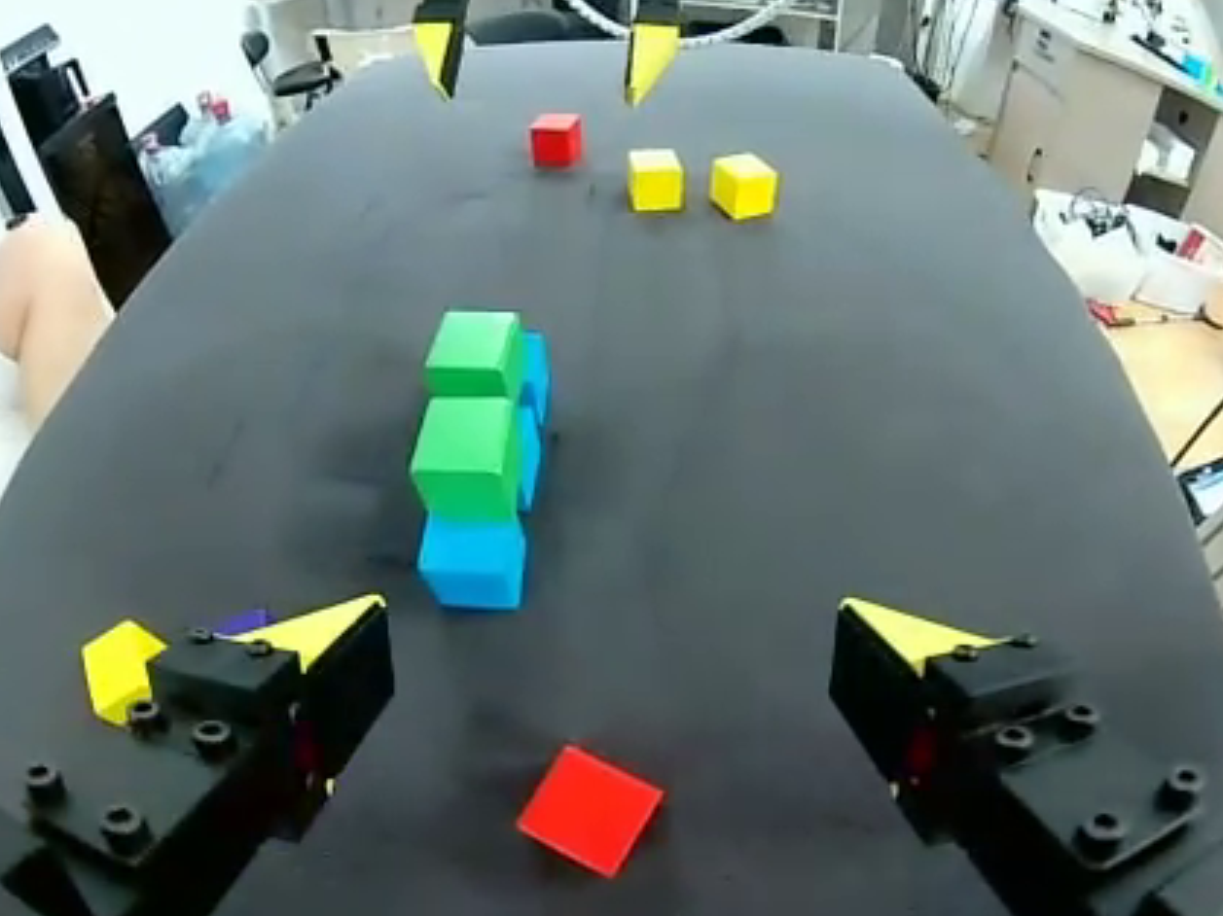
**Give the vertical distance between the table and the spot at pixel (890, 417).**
0.0 in

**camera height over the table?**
8.2 in

